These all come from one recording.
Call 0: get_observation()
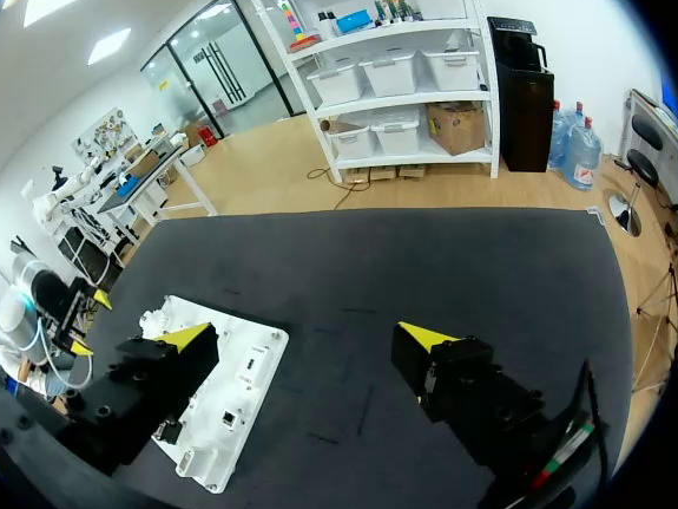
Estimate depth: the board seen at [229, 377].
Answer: 28.0 centimeters
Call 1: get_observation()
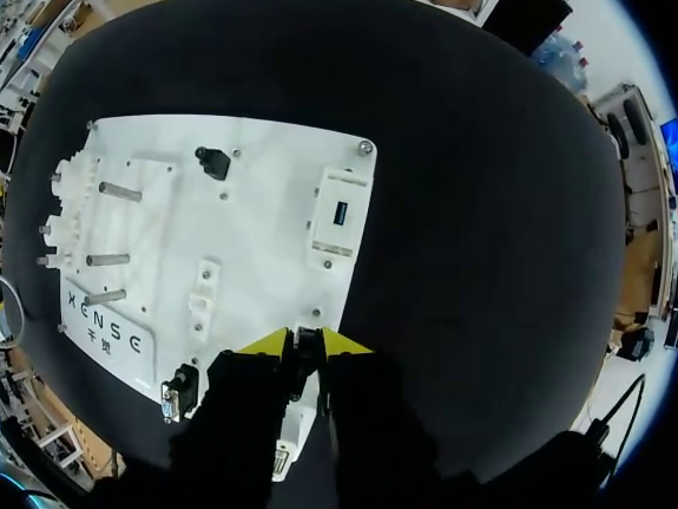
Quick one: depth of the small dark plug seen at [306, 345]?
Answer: 10.1 centimeters
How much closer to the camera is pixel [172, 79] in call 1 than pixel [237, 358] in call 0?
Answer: 14.4 centimeters
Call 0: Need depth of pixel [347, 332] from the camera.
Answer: 29.1 centimeters
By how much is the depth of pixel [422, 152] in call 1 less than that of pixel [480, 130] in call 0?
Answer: 98.3 centimeters
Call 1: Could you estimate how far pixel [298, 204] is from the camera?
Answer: 15.5 centimeters
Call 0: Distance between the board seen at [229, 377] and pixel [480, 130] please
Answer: 157.2 centimeters
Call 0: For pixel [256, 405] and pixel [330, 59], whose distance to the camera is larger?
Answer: pixel [330, 59]
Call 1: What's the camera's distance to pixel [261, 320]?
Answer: 15.6 centimeters
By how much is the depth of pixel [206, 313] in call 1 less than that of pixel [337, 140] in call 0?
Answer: 131.5 centimeters
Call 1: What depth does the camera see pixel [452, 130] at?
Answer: 16.8 centimeters
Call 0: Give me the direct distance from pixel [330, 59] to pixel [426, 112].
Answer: 74.1 centimeters
